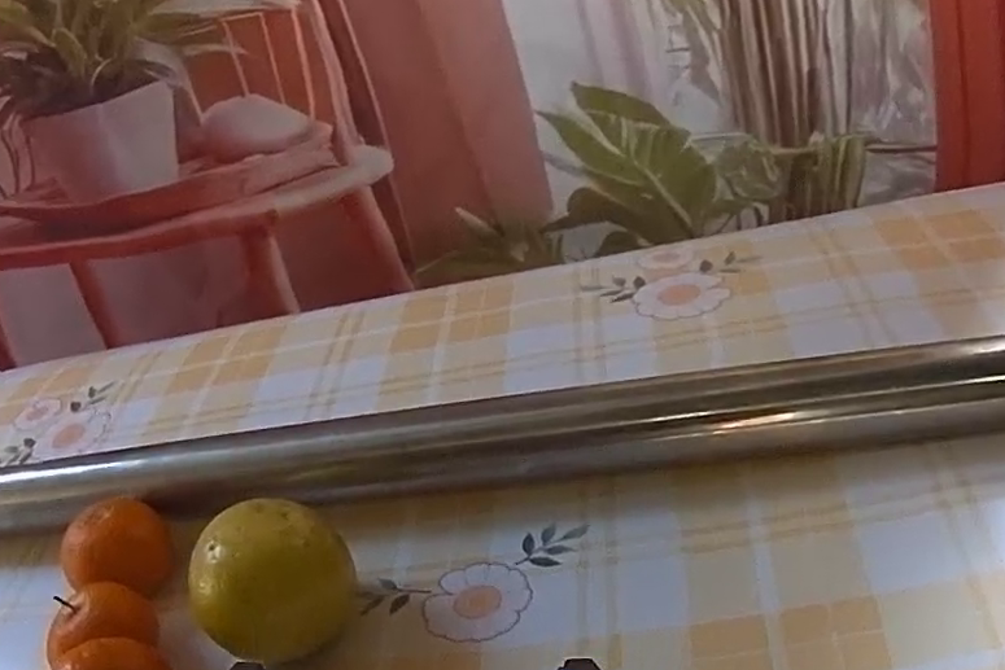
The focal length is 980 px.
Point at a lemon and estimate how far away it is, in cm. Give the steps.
Position in the image: (274, 576)
Endpoints: (188, 581), (355, 581)
Size in the image = 355 - 188 = 167 px
Actual size: about 4.7 cm
Depth = focal length * actual size / size in the image = 980 * 4.7 / 167 = 27.6 cm
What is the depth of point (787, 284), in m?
0.358
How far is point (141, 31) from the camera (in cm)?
65.7
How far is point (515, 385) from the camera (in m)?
0.355
